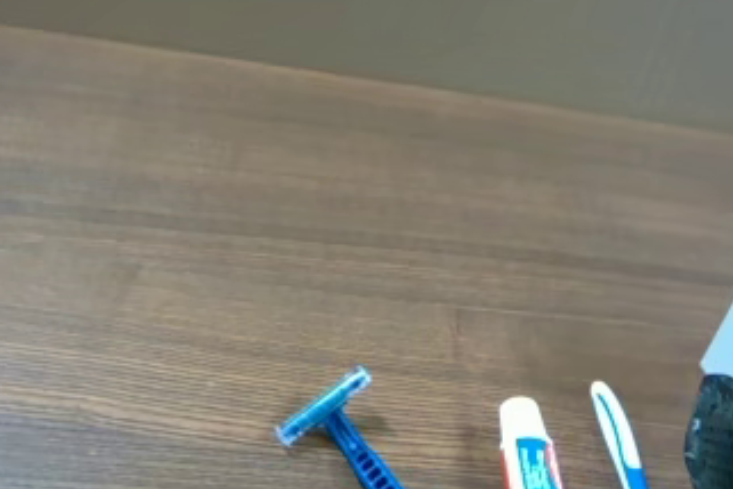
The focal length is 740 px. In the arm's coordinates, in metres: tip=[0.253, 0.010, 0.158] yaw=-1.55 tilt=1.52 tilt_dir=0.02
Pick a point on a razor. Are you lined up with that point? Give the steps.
Razor: pixel (359, 458)
Spot straight below the gripper: below the image
Error right in the image ≈ 0.035 m
Error up in the image ≈ 0.127 m
Image right, in the arm's axes = (cos(yaw), sin(yaw)) = (cos(-1.55), sin(-1.55)) = (0.021, -1.000)
Image up, in the arm's axes = (-sin(yaw), cos(yaw)) = (1.000, 0.021)
Move = error right × image right + error up × image up = 0.035 × (0.021, -1.000) + 0.127 × (1.000, 0.021) = (0.128, -0.032) m
Goal = tip + move = (0.253, 0.010) + (0.128, -0.032) = (0.381, -0.022) m
Distance to move = √(0.128² + (-0.032)²) = 0.132 m
Lined up (within 0.02 m)? 0.132 ≥ 0.02, so no
